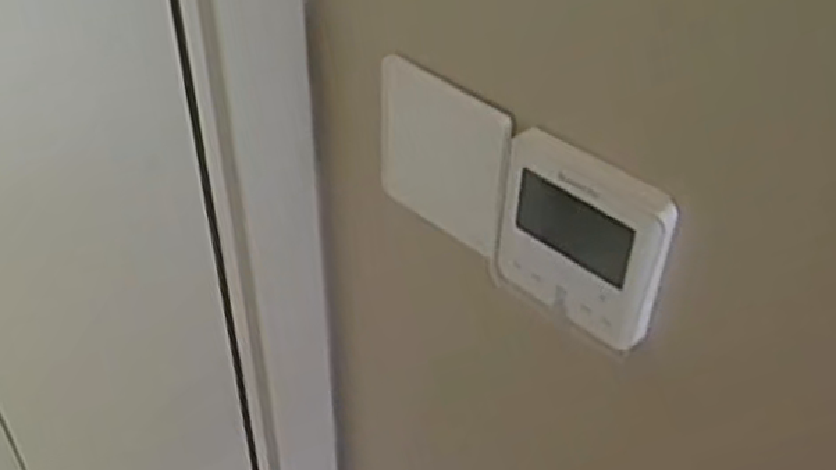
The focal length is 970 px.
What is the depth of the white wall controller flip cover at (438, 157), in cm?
50.5
